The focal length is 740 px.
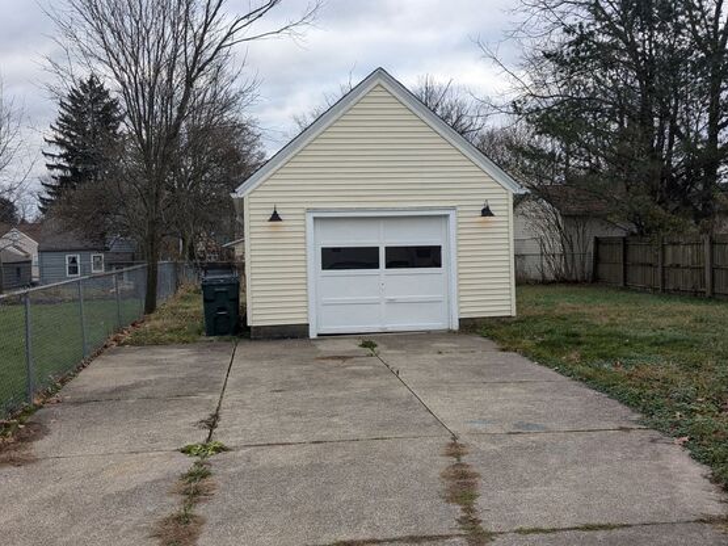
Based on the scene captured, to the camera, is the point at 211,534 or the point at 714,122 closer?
the point at 211,534

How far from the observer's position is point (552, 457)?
576cm

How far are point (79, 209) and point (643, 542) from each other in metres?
40.5

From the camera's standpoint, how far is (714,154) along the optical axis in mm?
24385

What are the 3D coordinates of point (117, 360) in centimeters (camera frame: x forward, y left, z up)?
(1136, 378, -134)

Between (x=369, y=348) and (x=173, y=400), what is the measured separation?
444 centimetres

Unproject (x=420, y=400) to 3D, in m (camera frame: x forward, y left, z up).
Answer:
(7.89, -0.60, -1.36)

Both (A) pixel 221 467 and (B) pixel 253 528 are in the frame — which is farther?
(A) pixel 221 467

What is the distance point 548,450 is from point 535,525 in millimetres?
1601

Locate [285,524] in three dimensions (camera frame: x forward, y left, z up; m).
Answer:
(4.51, 0.48, -1.53)

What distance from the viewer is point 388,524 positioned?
14.6ft

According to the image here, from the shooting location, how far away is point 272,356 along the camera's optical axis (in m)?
11.4

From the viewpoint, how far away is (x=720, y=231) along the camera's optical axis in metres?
26.5

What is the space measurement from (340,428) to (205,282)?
7.77 m

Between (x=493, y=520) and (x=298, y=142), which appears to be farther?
(x=298, y=142)

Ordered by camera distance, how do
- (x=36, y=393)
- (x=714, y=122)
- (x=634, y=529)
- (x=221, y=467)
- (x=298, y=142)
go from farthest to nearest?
(x=714, y=122) → (x=298, y=142) → (x=36, y=393) → (x=221, y=467) → (x=634, y=529)

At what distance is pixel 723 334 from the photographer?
40.3 feet

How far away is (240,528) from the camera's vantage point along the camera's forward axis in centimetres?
447

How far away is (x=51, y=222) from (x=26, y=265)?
674cm

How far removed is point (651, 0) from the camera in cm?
2451

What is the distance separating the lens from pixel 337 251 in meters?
13.7

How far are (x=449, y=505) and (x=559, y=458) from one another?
4.47ft

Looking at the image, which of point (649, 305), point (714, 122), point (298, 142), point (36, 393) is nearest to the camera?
point (36, 393)
